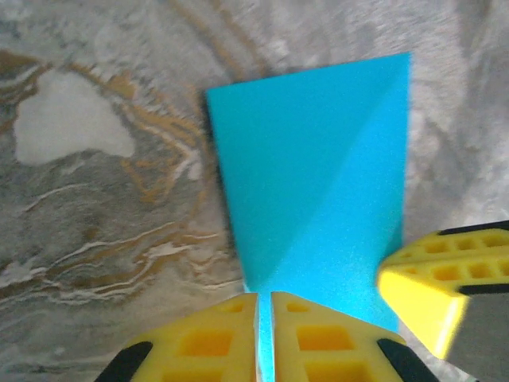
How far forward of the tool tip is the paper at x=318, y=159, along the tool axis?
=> 3.3 cm.
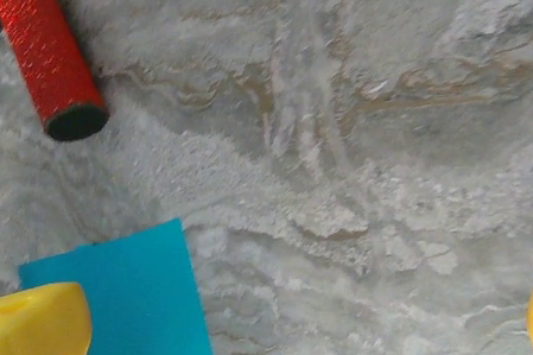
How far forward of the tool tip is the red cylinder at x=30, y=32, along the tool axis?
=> 23.5 cm.
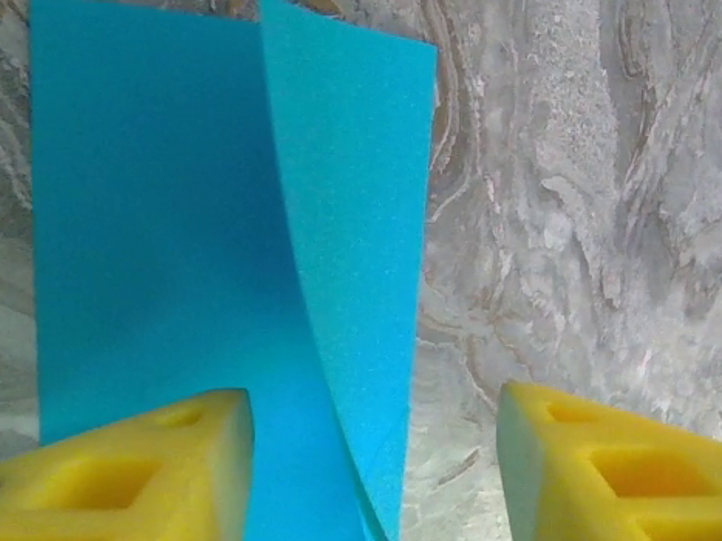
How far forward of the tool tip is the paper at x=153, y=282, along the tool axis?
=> 2.1 cm.
